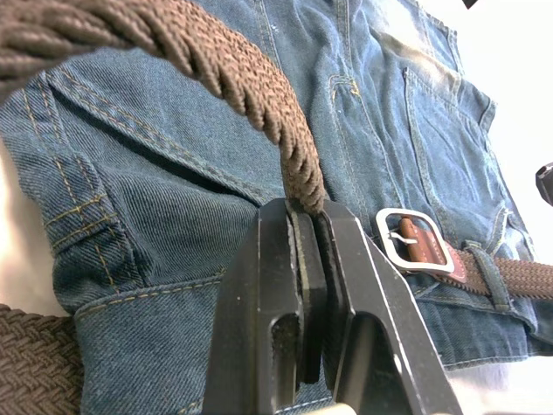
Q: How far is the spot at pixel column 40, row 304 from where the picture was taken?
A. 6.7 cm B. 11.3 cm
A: B. 11.3 cm
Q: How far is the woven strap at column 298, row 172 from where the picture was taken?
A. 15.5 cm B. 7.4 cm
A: B. 7.4 cm
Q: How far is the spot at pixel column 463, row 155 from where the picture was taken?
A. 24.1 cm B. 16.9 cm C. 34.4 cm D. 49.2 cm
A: C. 34.4 cm
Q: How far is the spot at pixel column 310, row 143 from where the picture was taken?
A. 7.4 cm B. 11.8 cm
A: A. 7.4 cm
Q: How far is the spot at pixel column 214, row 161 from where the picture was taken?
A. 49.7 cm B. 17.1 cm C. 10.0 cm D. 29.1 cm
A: B. 17.1 cm
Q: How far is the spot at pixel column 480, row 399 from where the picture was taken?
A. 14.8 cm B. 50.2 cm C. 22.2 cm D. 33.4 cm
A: C. 22.2 cm
